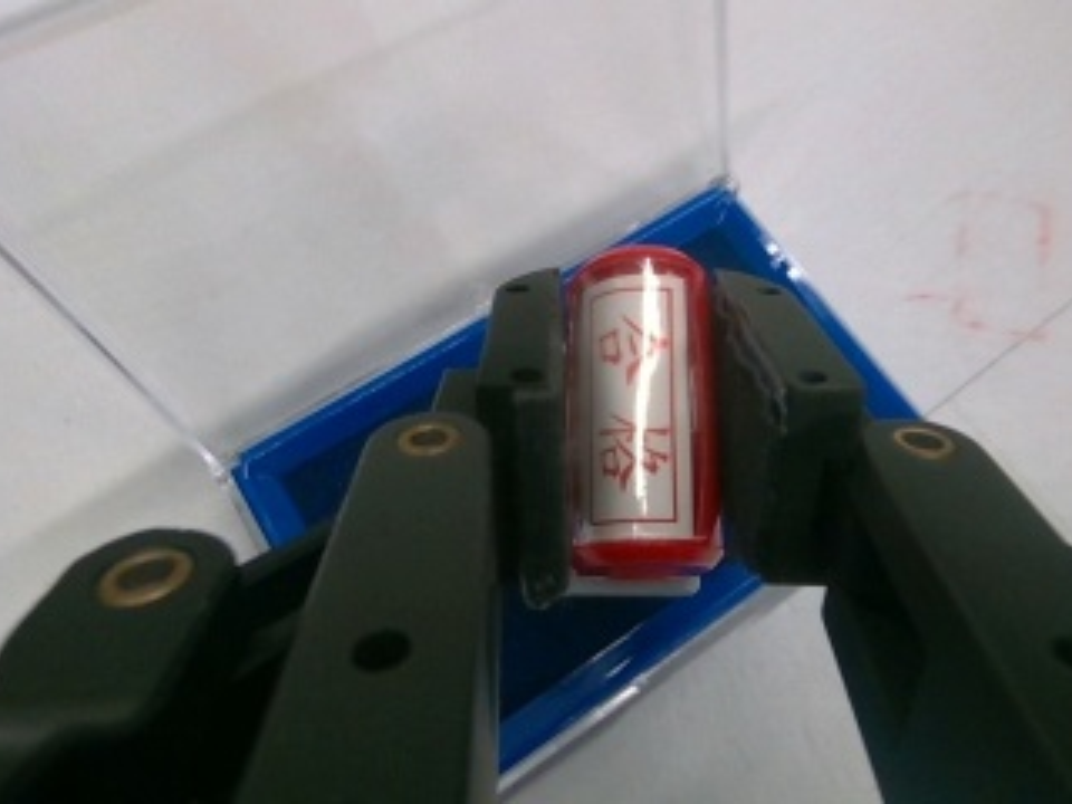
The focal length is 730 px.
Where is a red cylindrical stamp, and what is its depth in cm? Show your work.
Position in the image: (638, 293)
Edge pixels: (637, 249), (648, 577)
Size in pixels = sqrt((648 - 637)**2 + (577 - 249)**2) = 328 px
Physical size ~ 4.7 cm
Distance from the camera = focal length * physical size / size in pixels = 730 * 4.7 / 328 = 10.5 cm
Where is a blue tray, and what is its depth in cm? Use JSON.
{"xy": [584, 644], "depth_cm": 14.4}
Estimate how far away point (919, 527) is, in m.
0.07
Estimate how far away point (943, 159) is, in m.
0.21
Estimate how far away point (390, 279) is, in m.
0.19
